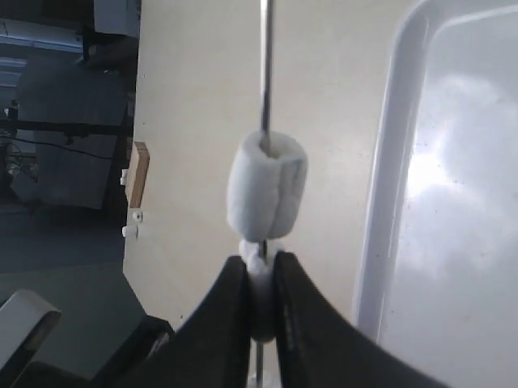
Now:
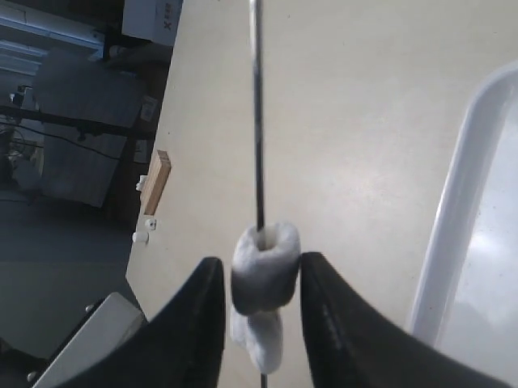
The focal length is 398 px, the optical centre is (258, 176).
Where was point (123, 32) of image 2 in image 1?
[96, 30]
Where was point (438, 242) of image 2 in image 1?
[377, 189]
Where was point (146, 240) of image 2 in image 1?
[135, 233]
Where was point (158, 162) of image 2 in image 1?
[136, 154]
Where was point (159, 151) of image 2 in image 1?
[136, 143]
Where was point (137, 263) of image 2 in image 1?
[131, 256]
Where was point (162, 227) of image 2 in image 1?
[148, 218]
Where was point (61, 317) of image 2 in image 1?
[74, 320]
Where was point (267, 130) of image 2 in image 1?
[226, 104]
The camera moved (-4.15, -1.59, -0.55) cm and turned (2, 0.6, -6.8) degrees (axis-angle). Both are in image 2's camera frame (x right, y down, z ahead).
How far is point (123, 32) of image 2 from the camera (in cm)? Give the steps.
Match in image 1: (96, 30)
Lens distortion: small
Without the rotation = (96, 30) rotated by (-2, -0.6, 6.8) degrees = (111, 27)
Disparity in x = 111 - 123 = -12 px
Pixels from centre = 111 - 258 = -147 px
Depth = (focal length * move right - pixels from centre * move ahead) / disparity = (398 * (-4.15) - (-147) * (-0.55)) / (-12) = (-1651.7 - 80.85) / (-12) = -1732.55 / (-12) = 144.4 cm
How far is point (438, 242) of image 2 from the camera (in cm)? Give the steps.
Match in image 1: (377, 189)
Lens distortion: small
Without the rotation = (377, 189) rotated by (-2, -0.6, 6.8) degrees = (370, 217)
Disparity in x = 370 - 438 = -68 px
Pixels from centre = 370 - 258 = 112 px
Depth = (focal length * move right - pixels from centre * move ahead) / disparity = (398 * (-4.15) - 112 * (-0.55)) / (-68) = (-1651.7 - (-61.6)) / (-68) = -1590.1 / (-68) = 23.4 cm
